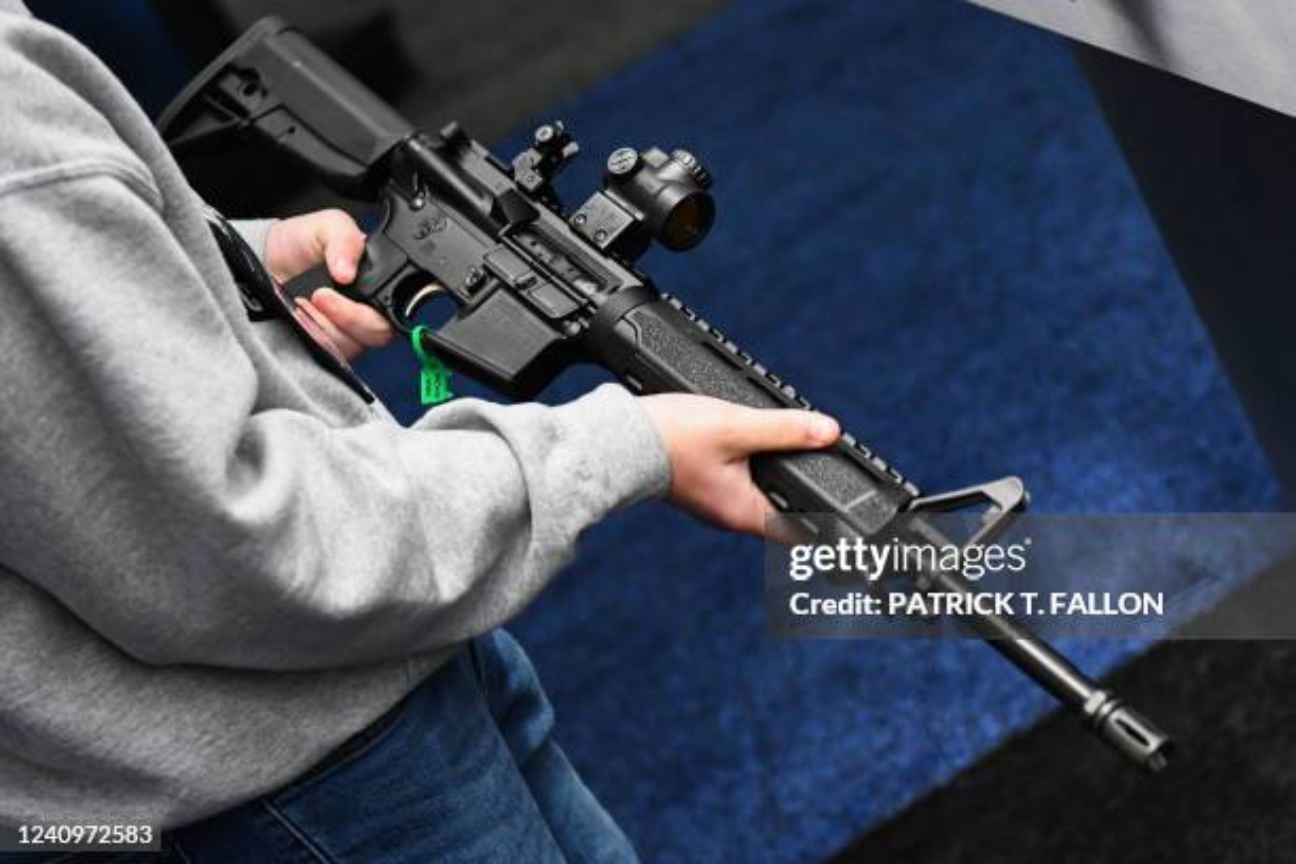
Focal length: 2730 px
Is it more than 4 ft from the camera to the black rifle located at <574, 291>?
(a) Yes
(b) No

(a)

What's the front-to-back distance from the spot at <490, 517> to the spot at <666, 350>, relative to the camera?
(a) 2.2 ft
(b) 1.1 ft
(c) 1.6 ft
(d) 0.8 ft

(d)

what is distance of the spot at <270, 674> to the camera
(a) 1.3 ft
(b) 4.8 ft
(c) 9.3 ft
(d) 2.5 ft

(b)

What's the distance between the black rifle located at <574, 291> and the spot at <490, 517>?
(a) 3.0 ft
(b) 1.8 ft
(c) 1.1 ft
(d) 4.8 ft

(c)

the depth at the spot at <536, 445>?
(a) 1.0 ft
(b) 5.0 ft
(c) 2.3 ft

(b)

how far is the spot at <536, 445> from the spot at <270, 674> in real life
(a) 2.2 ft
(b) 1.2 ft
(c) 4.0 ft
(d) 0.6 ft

(d)

